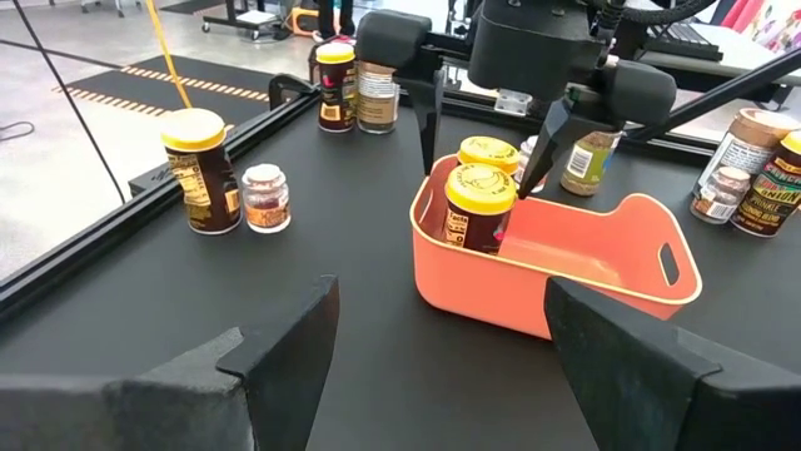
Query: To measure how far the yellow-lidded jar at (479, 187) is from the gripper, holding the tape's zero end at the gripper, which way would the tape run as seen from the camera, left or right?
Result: Right.
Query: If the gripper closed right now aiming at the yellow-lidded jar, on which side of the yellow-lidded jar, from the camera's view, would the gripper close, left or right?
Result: Left.
